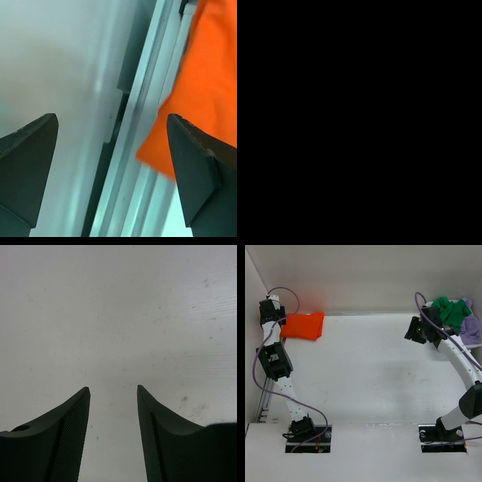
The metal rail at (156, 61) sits 12.8cm from the gripper's fingertips.
